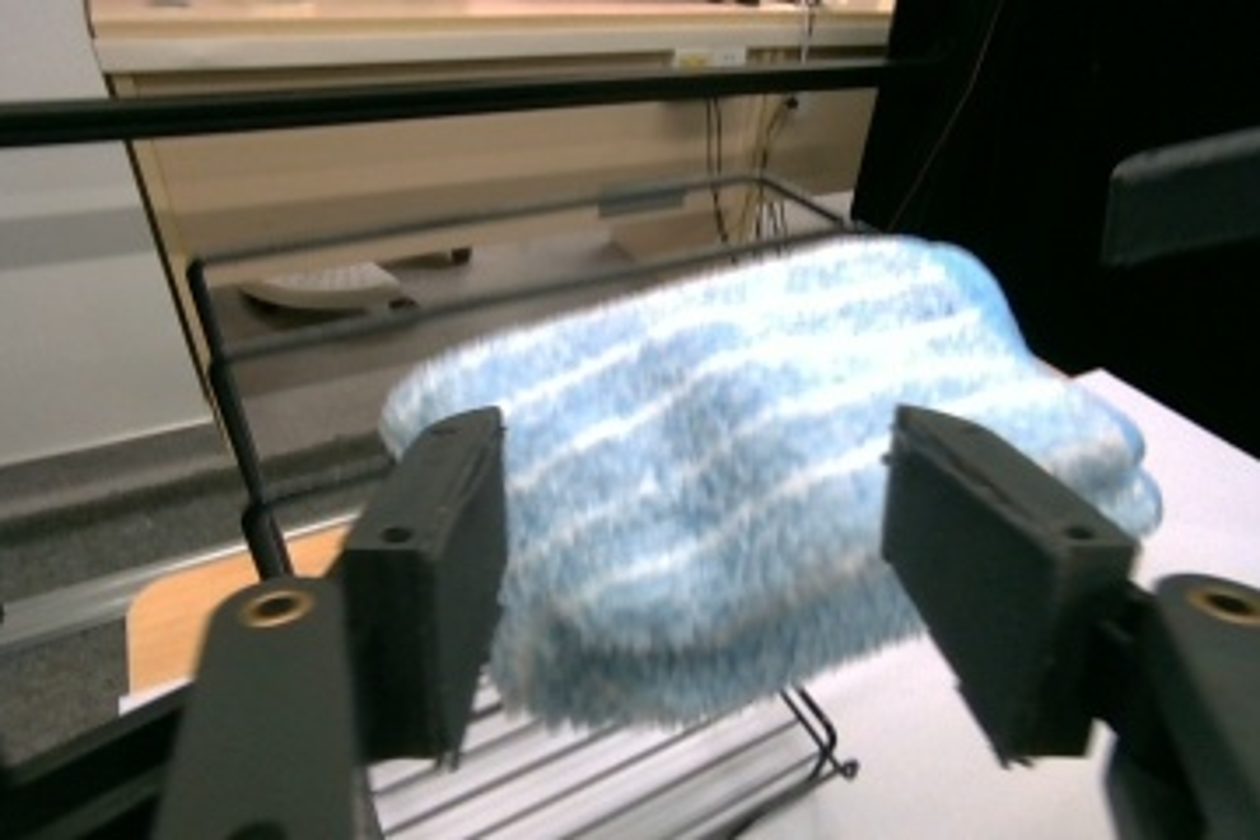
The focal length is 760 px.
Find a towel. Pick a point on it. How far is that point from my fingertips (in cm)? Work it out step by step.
Where the fingertips would meet: pixel (681, 470), depth ≈ 11.4 cm
Towel: pixel (715, 460), depth ≈ 13.2 cm
Forward = object depth - fingertip depth = 13.2 - 11.4 = 1.8 cm
Right of the fingertips ≈ 0.8 cm
Down from the fingertips ≈ -0.1 cm
Total distance = √(forward² + right² + down²) = √(1.8² + 0.8² + (-0.1)²) = 2.0 cm
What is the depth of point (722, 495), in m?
0.129
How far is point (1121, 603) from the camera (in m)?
0.068
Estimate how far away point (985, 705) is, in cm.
7.8
